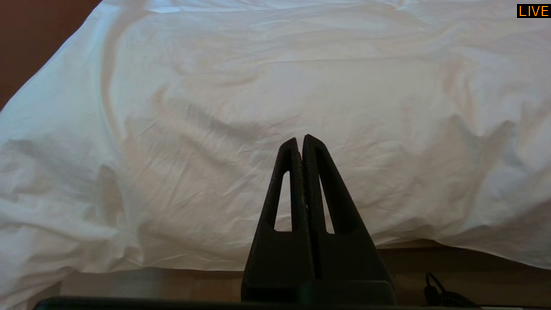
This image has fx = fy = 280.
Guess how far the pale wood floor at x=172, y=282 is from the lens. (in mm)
793

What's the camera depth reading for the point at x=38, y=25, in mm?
1156

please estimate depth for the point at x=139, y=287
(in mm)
790

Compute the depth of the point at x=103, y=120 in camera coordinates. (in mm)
360

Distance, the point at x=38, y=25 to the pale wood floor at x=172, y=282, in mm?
1191

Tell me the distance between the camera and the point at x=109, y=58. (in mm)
420

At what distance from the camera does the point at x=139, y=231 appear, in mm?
371

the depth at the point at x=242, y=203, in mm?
368

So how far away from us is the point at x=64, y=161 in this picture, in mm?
371

